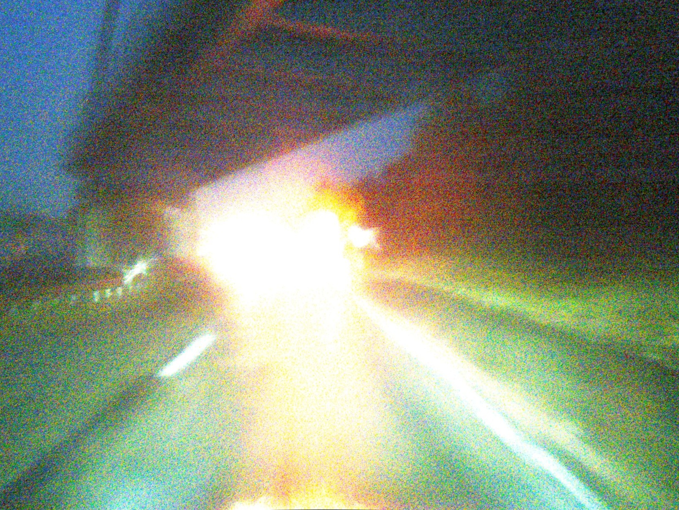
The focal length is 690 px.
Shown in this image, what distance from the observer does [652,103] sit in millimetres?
18546

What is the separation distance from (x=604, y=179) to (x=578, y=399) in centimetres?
1921

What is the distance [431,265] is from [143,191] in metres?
18.7

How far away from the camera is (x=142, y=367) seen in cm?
875

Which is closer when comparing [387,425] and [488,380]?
[387,425]

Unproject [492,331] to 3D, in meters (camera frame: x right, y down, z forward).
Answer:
(2.52, 1.20, 11.42)

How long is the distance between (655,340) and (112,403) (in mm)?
7642

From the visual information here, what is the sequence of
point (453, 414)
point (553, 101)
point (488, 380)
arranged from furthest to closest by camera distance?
point (553, 101)
point (488, 380)
point (453, 414)

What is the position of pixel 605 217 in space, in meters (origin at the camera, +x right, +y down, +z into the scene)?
(8.94, -1.20, 23.23)

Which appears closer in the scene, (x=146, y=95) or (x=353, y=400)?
(x=353, y=400)

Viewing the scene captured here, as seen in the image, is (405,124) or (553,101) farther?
(405,124)

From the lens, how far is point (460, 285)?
23.4 meters

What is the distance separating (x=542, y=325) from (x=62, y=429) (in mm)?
8803

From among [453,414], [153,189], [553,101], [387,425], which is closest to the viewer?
[387,425]

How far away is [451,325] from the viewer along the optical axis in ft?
41.2

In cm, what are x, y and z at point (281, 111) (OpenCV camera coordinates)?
(-209, -494, 2474)

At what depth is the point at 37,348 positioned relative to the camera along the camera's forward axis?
10.7 meters

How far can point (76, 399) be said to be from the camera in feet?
22.8

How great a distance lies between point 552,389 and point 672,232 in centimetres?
1225

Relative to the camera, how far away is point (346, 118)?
2437 centimetres

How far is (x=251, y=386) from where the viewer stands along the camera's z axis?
25.4 ft

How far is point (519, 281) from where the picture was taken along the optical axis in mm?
21580

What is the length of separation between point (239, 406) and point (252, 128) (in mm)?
22182
